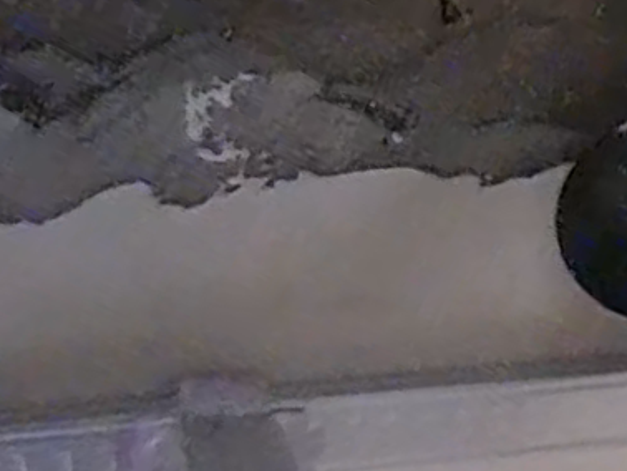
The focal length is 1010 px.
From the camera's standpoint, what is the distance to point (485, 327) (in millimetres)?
415

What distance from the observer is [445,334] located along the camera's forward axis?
41.2 cm

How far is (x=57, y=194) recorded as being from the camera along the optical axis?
1.244 feet

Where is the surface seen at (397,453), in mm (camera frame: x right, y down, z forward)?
(34, 88, 410)

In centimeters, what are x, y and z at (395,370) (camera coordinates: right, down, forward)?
(3.3, 5.4, 40.8)

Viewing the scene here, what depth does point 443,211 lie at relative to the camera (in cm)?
40.6

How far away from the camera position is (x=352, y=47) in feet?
1.290

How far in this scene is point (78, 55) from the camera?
1.232ft

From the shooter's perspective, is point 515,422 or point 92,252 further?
point 515,422

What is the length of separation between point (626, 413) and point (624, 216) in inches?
3.47

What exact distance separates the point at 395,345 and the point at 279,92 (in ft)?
0.364

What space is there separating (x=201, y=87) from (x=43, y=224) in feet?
0.252

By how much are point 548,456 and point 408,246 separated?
4.47 inches

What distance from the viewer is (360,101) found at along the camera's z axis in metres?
0.395

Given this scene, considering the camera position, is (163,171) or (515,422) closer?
(163,171)

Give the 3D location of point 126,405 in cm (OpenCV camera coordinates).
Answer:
(-6.9, 6.3, 38.2)

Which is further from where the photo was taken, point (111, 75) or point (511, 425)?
point (511, 425)

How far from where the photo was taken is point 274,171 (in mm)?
391

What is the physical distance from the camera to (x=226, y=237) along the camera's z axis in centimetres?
39.0

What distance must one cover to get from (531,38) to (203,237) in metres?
0.153

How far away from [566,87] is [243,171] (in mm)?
135
